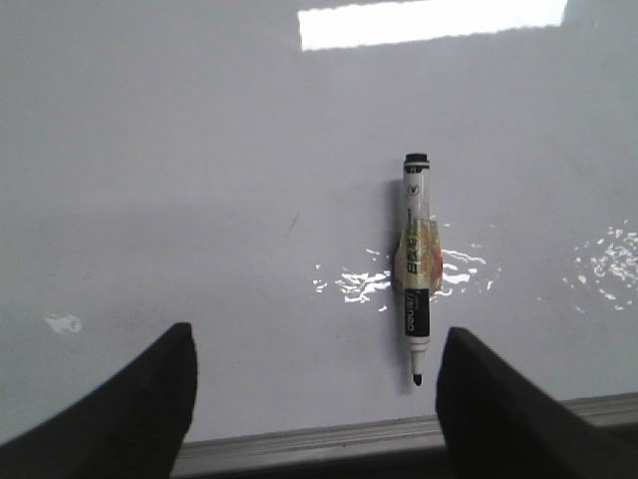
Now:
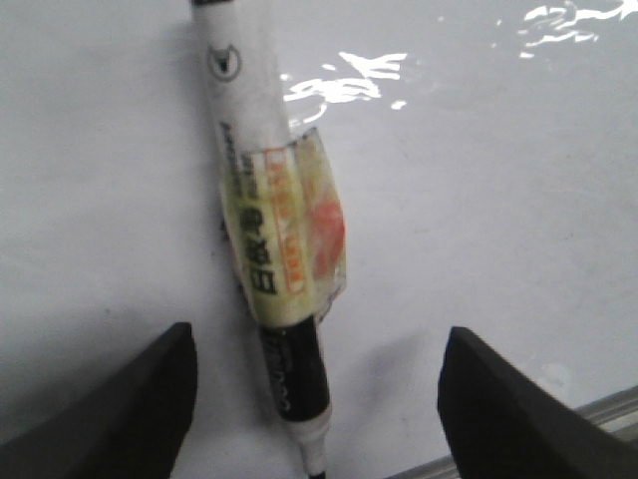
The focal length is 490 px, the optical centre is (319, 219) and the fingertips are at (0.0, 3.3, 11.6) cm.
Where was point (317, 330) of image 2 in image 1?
[429, 297]
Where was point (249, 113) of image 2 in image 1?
[418, 206]
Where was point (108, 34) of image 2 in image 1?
[364, 180]
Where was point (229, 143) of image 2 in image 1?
[409, 215]
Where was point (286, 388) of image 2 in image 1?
[413, 319]
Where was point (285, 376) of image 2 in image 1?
[414, 313]
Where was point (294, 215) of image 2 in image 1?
[427, 244]
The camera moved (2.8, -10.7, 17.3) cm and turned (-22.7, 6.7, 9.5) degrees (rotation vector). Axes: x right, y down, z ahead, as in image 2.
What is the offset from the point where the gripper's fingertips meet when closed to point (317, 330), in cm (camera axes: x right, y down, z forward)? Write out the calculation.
In image 1: (429, 297)
Lens distortion: small
With the camera's turn undone = (429, 297) rotated by (22.7, -6.7, -9.5) degrees = (366, 86)
Shift in y = 86 - 330 = -244 px
Pixels from centre = 86 - 219 = -133 px
Depth = (focal length * move down - pixels from centre * move ahead) / shift = (490 * (-10.7) - (-133) * 17.3) / (-244) = (-5243 - (-2300.9)) / (-244) = -2942.1 / (-244) = 12.1 cm
Right of the camera = (x - centre x) * depth / focal length = (317 - 319) * 12.1 / 490 = 0.0 cm
Down from the camera = (y - centre y) * depth / focal length = (330 - 219) * 12.1 / 490 = 2.7 cm
From the fingertips = (right, down, depth) - fingertips = (0.0, 2.7, 12.1) - (0.0, 3.3, 11.6) = (0.0, -0.6, 0.5) cm
Between the fingers? maybe
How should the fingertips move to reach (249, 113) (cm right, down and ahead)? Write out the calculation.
In image 1: (418, 206)
Lens distortion: small
With the camera's turn undone = (418, 206) rotated by (22.7, -6.7, -9.5) degrees = (345, -12)
Shift in y = -12 - 113 = -125 px
Pixels from centre = -12 - 219 = -231 px
Depth = (focal length * move down - pixels from centre * move ahead) / shift = (490 * (-10.7) - (-231) * 17.3) / (-125) = (-5243 - (-3996.3)) / (-125) = -1246.7 / (-125) = 10.0 cm
Right of the camera = (x - centre x) * depth / focal length = (249 - 319) * 10.0 / 490 = -1.4 cm
Down from the camera = (y - centre y) * depth / focal length = (113 - 219) * 10.0 / 490 = -2.2 cm
From the fingertips = (right, down, depth) - fingertips = (-1.4, -2.2, 10.0) - (0.0, 3.3, 11.6) = (-1.4, -5.5, -1.6) cm
Between the fingers? no
